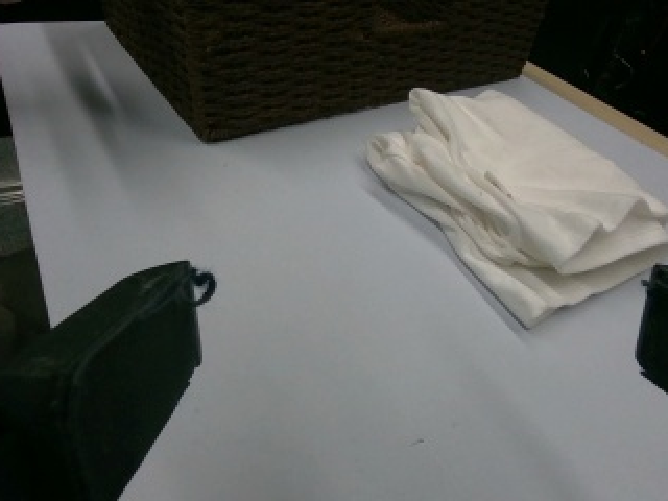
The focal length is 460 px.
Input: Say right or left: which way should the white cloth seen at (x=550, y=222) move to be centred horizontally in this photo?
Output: Left
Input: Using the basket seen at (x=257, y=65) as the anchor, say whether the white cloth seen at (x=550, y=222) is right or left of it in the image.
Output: Right
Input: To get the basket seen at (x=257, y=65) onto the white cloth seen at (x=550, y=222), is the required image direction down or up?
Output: Down
